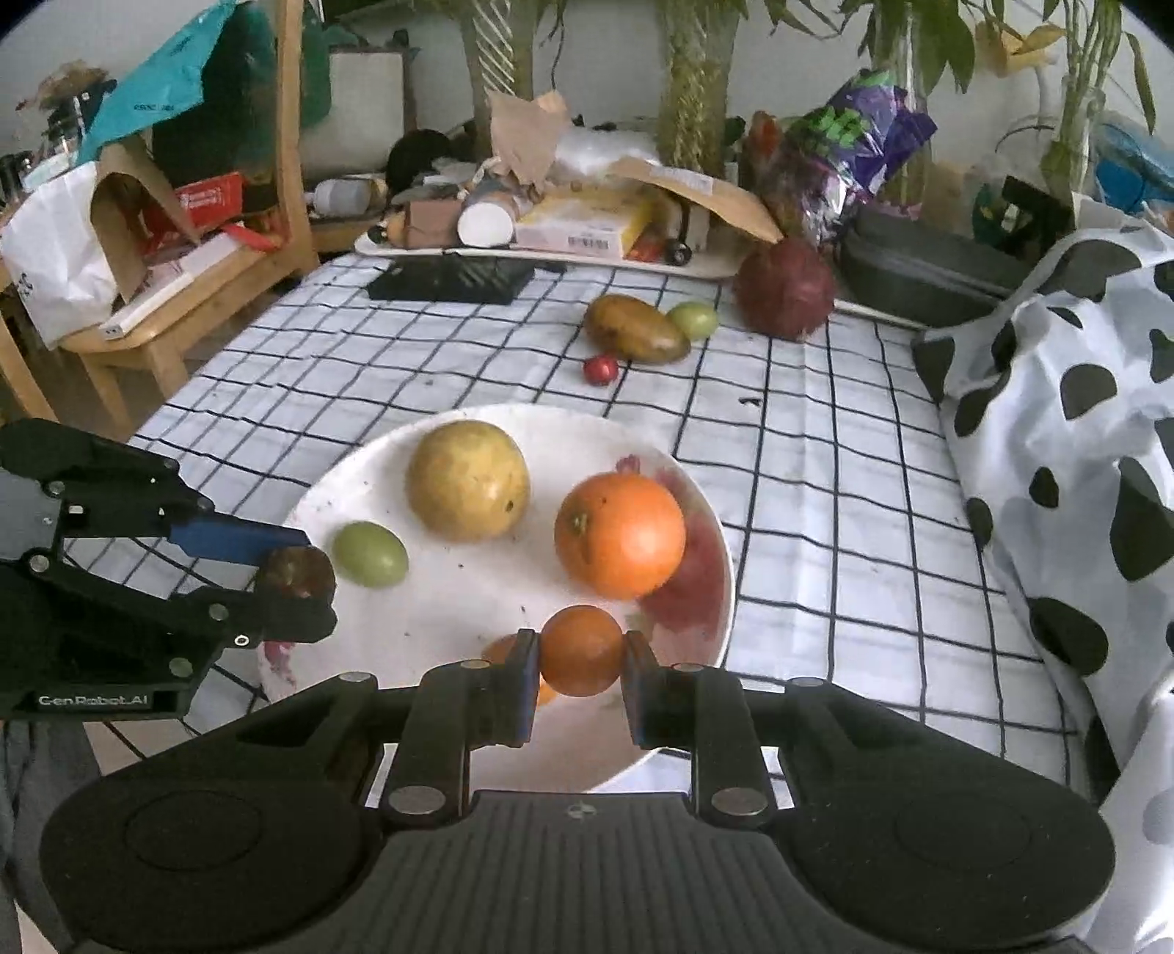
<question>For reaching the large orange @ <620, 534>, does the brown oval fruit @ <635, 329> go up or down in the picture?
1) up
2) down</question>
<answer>2)</answer>
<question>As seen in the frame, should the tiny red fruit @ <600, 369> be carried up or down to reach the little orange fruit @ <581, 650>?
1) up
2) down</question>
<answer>2)</answer>
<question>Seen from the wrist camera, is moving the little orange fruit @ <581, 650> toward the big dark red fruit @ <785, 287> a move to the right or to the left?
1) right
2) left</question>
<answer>1)</answer>
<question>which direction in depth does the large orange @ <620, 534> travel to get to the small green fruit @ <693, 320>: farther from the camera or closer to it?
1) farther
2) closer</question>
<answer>1)</answer>
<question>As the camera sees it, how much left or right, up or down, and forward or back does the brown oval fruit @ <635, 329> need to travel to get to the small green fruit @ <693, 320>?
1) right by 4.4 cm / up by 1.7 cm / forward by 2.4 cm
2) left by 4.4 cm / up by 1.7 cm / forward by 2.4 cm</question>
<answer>1)</answer>
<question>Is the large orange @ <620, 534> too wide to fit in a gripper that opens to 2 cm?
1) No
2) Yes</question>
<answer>2)</answer>
